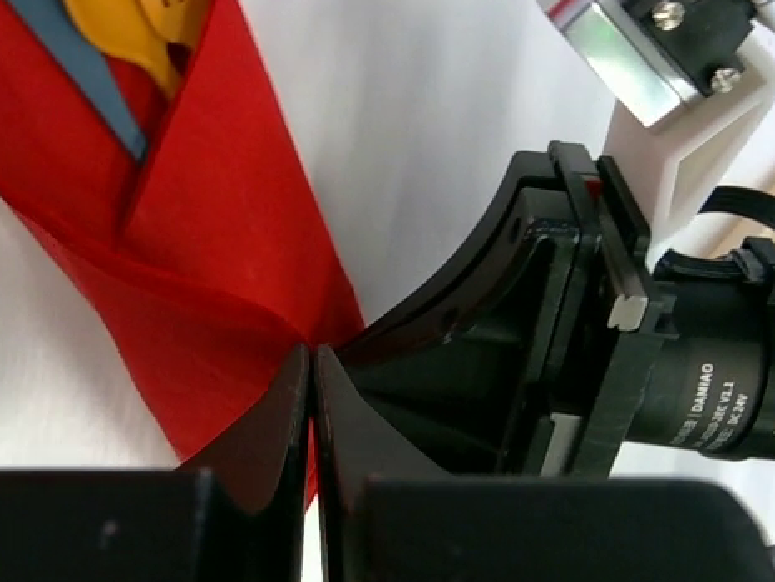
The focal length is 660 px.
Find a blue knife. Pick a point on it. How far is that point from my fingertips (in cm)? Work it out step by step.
Where the fingertips would meet: pixel (307, 368), depth ≈ 14.9 cm
Blue knife: pixel (40, 20), depth ≈ 17.2 cm
Forward = object depth - fingertip depth = 17.2 - 14.9 = 2.3 cm
Right of the fingertips ≈ -7.1 cm
Down from the fingertips ≈ -8.9 cm
Total distance = √(forward² + right² + down²) = √(2.3² + (-7.1)² + (-8.9)²) = 11.6 cm
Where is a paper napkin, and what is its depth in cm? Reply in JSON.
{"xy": [207, 235], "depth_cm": 19.9}
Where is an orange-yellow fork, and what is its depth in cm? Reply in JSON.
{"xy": [173, 15], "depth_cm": 18.8}
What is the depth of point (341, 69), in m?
0.229
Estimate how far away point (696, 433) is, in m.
0.174
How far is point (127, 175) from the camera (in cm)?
18.9
